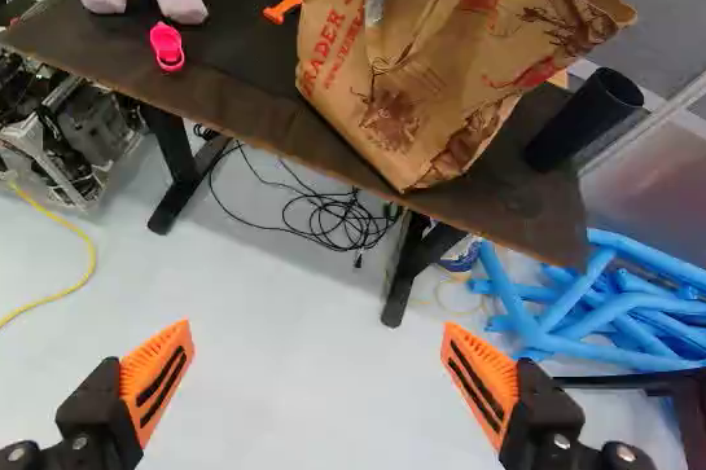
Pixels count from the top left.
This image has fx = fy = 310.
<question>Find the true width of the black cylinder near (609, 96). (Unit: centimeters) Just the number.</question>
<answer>7.5</answer>
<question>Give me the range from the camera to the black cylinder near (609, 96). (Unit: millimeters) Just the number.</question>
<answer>446</answer>
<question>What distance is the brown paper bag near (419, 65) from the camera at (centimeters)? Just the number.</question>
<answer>40.3</answer>
